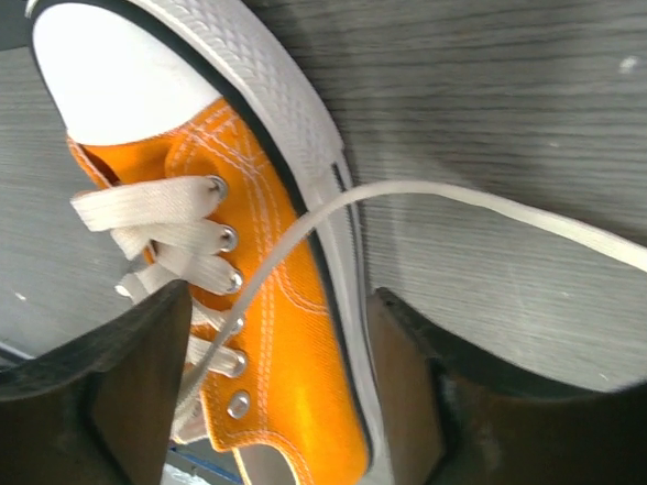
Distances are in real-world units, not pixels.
<question>Pixel (292, 449) to pixel (465, 233), how far?</question>
<answer>0.111 m</answer>
<question>Need depth of pixel (292, 449) from the camera.</question>
<answer>0.194 m</answer>
<question>Along the viewing direction, how far away is pixel (465, 233)?</question>
<answer>0.159 m</answer>
<question>Tell me the distance between pixel (238, 381) and pixel (526, 316).</question>
<answer>0.104 m</answer>
<question>quick check: pixel (238, 381) or pixel (588, 196) closer to cam?</question>
<answer>Pixel (588, 196)</answer>
<question>Range to pixel (430, 175)?</question>
<answer>0.151 m</answer>
<question>In three-dimensional space, how far apart are pixel (588, 196) and pixel (430, 175)?</question>
<answer>0.043 m</answer>
